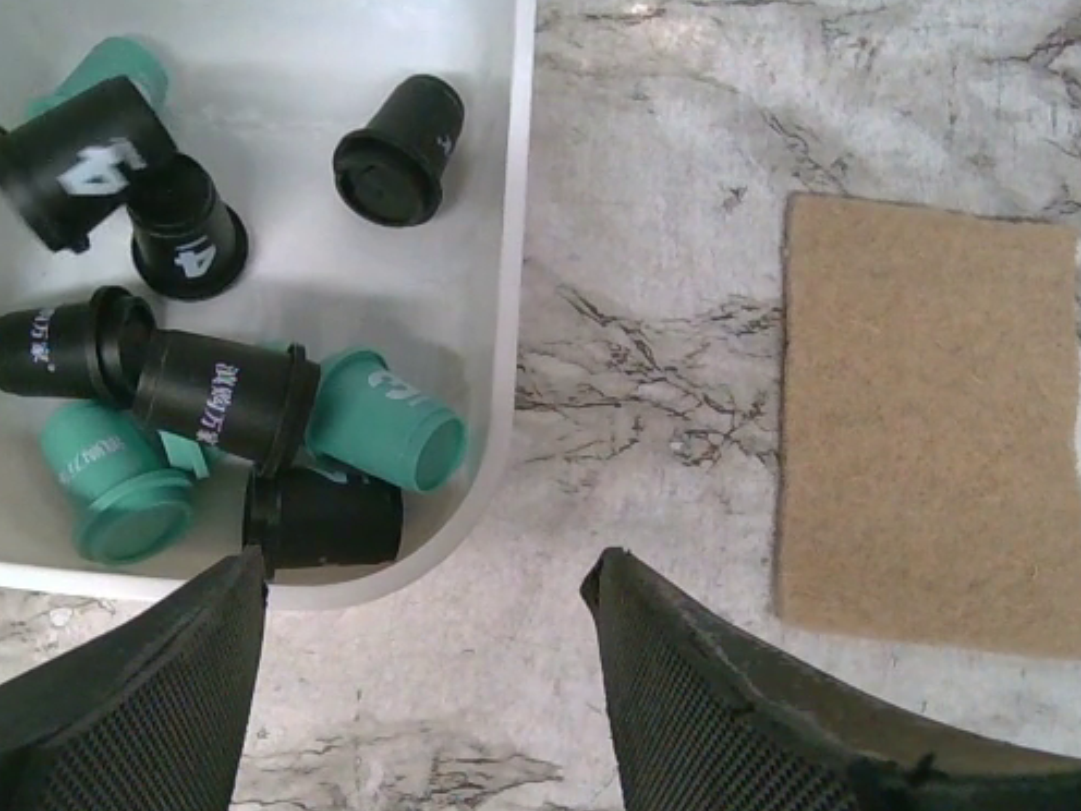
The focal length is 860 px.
Along its longest axis, the brown cloth seen at (933, 524) measures 5.8 inches.
The camera's distance to the brown cloth seen at (933, 524) comes out to 10.7 inches.
The span of the brown cloth seen at (933, 524) from edge to edge is 3.8 inches.
